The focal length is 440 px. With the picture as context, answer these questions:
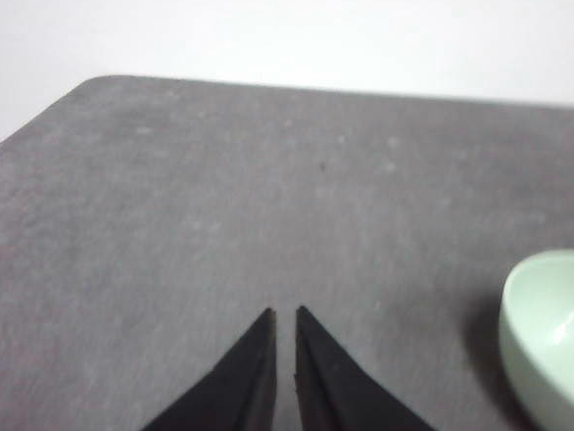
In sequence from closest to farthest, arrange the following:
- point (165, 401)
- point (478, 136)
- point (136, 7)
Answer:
point (165, 401), point (478, 136), point (136, 7)

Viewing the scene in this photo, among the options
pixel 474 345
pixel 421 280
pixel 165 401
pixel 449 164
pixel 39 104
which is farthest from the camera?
pixel 39 104

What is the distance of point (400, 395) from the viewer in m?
0.249

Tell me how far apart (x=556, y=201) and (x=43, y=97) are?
2.369 feet

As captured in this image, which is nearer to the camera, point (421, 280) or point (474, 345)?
point (474, 345)

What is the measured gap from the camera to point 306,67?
2.236 feet

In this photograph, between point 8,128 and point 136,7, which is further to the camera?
point 8,128

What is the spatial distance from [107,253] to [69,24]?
1.547ft

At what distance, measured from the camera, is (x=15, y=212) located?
373mm

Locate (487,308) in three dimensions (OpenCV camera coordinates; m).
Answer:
(0.141, 0.065, 0.315)

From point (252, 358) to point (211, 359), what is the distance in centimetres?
18.0

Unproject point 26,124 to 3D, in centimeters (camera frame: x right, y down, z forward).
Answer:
(-30.5, -10.6, 52.4)

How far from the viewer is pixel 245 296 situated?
1.006 ft

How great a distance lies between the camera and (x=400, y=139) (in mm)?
565

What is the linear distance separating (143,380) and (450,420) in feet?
0.546

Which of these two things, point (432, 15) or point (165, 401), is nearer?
point (165, 401)

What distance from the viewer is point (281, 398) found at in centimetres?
24.2

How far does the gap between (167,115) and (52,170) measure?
18.6cm

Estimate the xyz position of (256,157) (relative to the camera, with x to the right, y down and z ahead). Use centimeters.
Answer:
(-3.4, -6.5, 49.4)

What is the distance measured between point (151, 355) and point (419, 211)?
272 mm

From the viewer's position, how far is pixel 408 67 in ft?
2.235

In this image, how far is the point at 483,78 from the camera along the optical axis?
69.1 centimetres

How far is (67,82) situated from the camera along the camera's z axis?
27.20 inches
